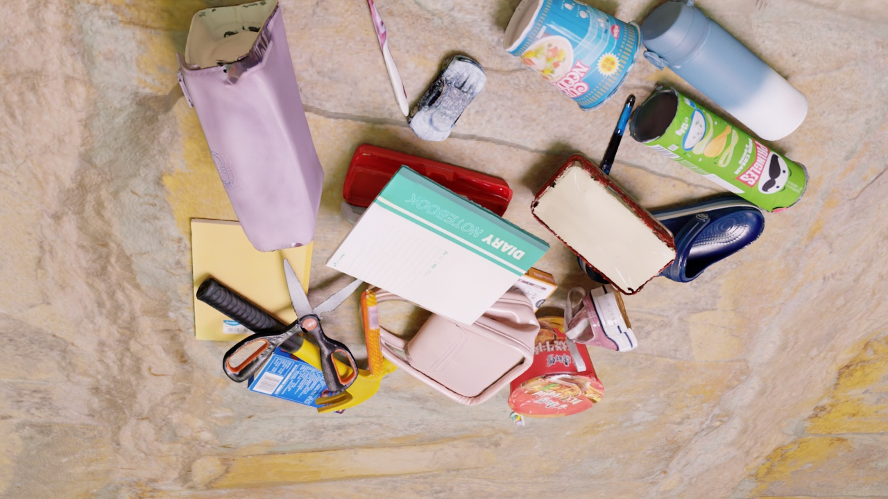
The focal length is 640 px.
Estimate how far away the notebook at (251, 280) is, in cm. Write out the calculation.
Opposite edges: (236, 221), (236, 341)
Real span: about 15.7 cm
Apparent span = 341 - 221 = 120 px
Depth = focal length * real span / apparent span = 640 * 15.7 / 120 = 83.7 cm
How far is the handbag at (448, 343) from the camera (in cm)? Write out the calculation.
Opposite edges: (365, 328), (539, 328)
Real span: about 24.0 cm
Apparent span = 539 - 365 = 174 px
Depth = focal length * real span / apparent span = 640 * 24.0 / 174 = 88.3 cm
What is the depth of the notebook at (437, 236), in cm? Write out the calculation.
Opposite edges: (363, 212), (507, 290)
Real span: about 18.3 cm
Apparent span = sqrt((507 - 363)^2 + (290 - 212)^2) = 164 px
Depth = focal length * real span / apparent span = 640 * 18.3 / 164 = 71.4 cm
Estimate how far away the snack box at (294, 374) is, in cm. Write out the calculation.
Opposite edges: (256, 375), (331, 395)
Real span: about 11.7 cm
Apparent span = sqrt((331 - 256)^2 + (395 - 375)^2) = 78 px
Depth = focal length * real span / apparent span = 640 * 11.7 / 78 = 96.0 cm
